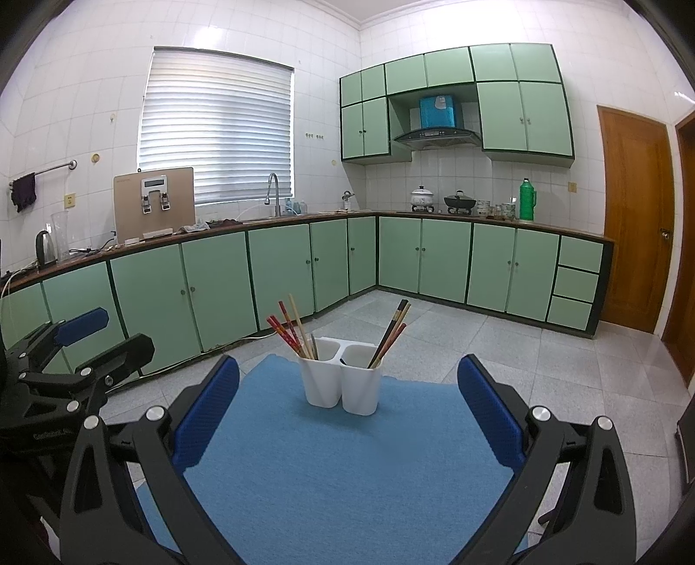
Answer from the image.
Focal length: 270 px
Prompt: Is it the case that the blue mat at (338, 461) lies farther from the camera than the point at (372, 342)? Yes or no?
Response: No.

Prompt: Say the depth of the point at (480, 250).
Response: 6.3 ft.

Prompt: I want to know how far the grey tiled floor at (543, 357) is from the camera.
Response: 4.4 ft.

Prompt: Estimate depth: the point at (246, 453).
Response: 1.2 ft.

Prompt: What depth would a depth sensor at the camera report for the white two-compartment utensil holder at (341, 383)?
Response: 1.5 ft.

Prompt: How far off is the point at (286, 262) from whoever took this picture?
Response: 5.9 ft.

